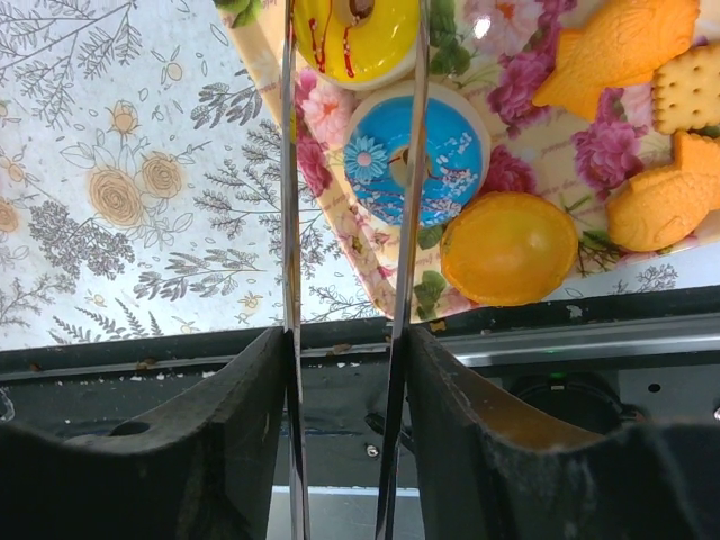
[request] Tell me the distance from the viewpoint to the orange round cake at column 509, row 248. (in metres) Tell me briefly.
[reply] Somewhere near 0.228 m.
[request] Where along the depth axis is the yellow donut at column 357, row 34, counting from the camera in metres? Answer in a sentence.
[reply] The depth is 0.193 m.
[request] How far away from the viewer does point column 173, row 276 sit in metres? Tell me briefly.
[reply] About 0.332 m from the camera.
[request] what's the real distance the yellow donut at column 357, row 34 to point column 387, row 161
(in metres) Answer in a sentence.
[reply] I get 0.054 m.
[request] Depth of point column 459, row 104 from the viewer in metres? Answer in a sentence.
[reply] That's 0.212 m.
[request] How far is point column 401, row 486 beyond point column 36, row 484 as seen from the camera in metres? Tell me briefly.
[reply] Around 0.334 m deeper.
[request] which one closer to camera, point column 161, row 210 or point column 710, row 376? Answer in a sentence.
[reply] Point column 710, row 376 is closer.
[request] I'd like the distance from the camera to point column 387, row 161. (in metres) Tell me briefly.
[reply] About 0.219 m from the camera.
